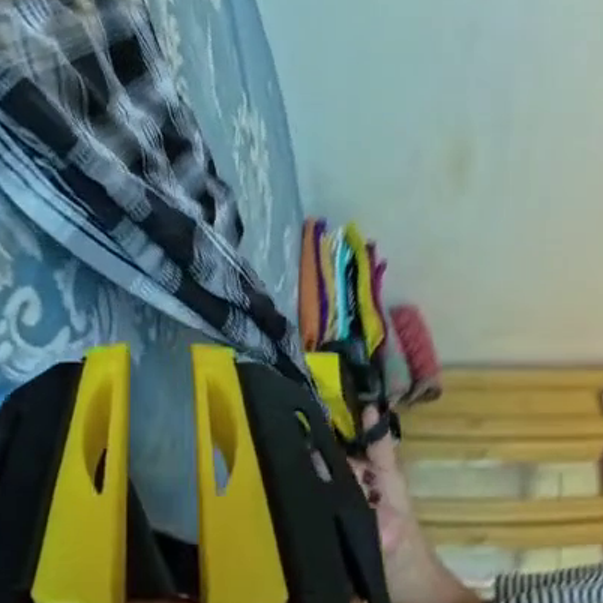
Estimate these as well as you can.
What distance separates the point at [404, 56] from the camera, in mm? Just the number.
1372
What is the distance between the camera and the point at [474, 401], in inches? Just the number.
102
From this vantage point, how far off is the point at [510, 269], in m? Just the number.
2.04
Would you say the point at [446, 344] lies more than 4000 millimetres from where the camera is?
no
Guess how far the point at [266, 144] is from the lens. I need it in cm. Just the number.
114
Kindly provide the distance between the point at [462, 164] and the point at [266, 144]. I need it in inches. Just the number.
37
